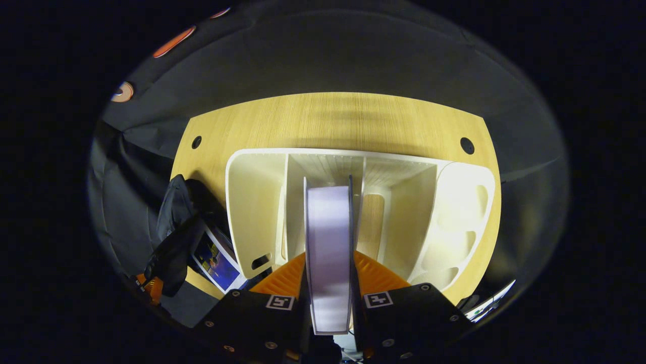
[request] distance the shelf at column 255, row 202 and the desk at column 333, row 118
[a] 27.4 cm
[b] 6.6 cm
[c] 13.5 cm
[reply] a
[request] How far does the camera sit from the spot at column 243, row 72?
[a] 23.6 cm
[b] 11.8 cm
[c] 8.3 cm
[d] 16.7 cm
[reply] a
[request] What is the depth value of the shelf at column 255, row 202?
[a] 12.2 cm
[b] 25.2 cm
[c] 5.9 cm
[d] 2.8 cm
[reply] b
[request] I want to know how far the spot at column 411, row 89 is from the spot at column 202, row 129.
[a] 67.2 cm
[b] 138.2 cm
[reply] a
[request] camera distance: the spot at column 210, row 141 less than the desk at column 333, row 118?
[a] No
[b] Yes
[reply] a
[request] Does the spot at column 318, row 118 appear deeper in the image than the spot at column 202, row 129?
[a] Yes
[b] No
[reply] b
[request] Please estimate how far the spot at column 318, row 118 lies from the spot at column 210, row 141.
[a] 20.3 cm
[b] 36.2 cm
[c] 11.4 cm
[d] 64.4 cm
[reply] b
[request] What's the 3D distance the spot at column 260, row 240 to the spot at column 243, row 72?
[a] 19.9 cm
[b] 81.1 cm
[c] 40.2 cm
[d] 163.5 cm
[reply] c
